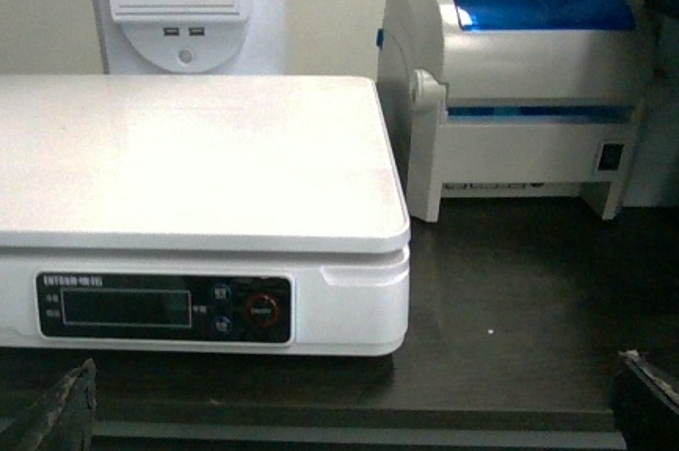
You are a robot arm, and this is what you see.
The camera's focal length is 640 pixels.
How far laterally do the gripper fingers have to travel to be aligned with the white-and-blue printer seen at (515, 75) in centimeters? Positive means right. -> 14.5
Is the blue lid seen at (563, 13) on the left or right of the gripper as seen in the photo? -> right
Tell me how much farther the gripper must advance to line up with the blue lid seen at (563, 13). Answer in centimeters. -> 39.7
How far in front of the tool tip does the white-and-blue printer seen at (515, 75) sit along the approach axis, ignoring sideways offset in centimeters? -> 37.0
